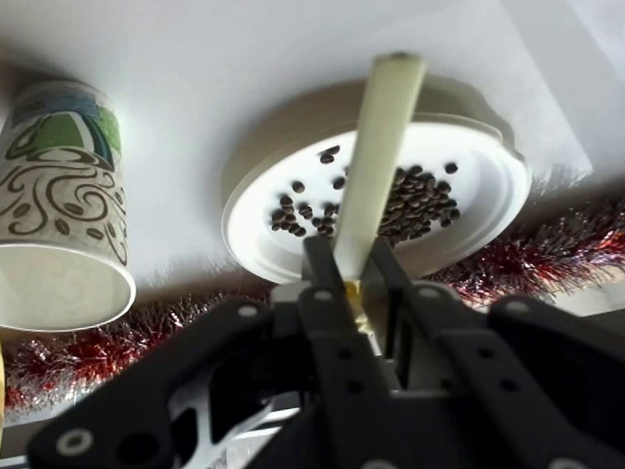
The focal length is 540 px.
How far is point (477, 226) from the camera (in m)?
0.421
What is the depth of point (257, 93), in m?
0.309
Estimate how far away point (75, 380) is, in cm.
54.8
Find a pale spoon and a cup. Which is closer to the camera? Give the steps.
Pale spoon: at (376, 155), depth ≈ 13.4 cm
Cup: at (43, 199), depth ≈ 23.3 cm
Comparison: 13.4 < 23.3
Closer: pale spoon
